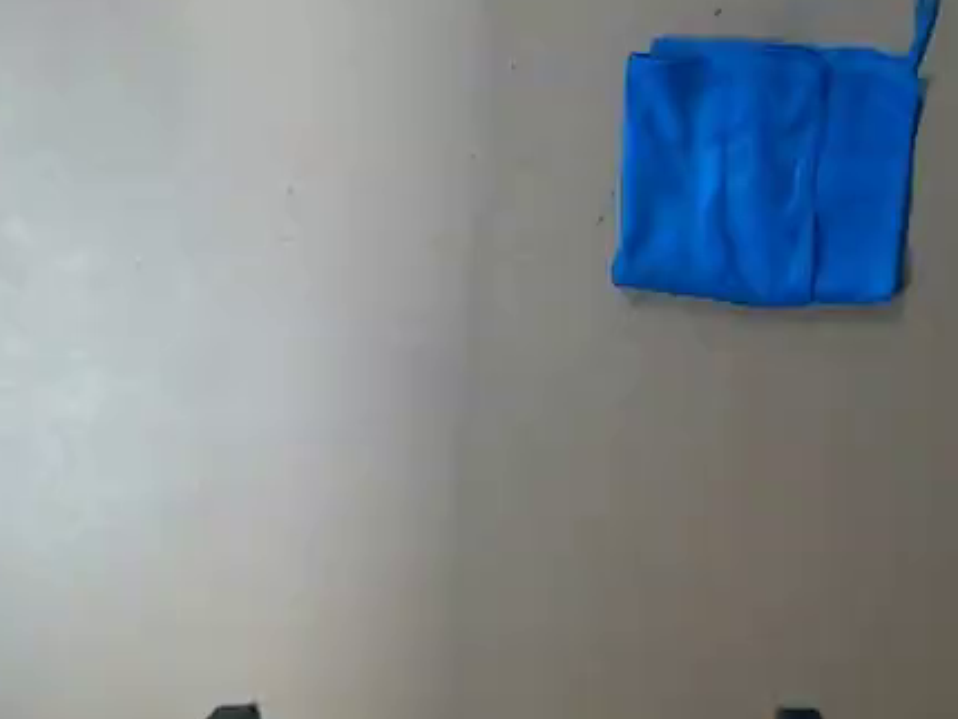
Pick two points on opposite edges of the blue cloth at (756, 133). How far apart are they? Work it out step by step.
Physical size ≈ 16.9 cm
Endpoints: (625, 124), (912, 144)
Apparent size = √((912 - 625)² + (144 - 124)²) = 288 px
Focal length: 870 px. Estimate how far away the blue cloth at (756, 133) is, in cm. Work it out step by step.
Distance from the camera = focal length · physical size / apparent size = 870 · 16.9 / 288 = 51.1 cm
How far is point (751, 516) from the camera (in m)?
0.568
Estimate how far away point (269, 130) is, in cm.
51.8
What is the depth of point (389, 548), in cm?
58.1
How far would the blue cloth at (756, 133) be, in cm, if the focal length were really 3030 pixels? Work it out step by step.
Distance from the camera = focal length · physical size / apparent size = 3030 · 16.9 / 288 = 177.8 cm
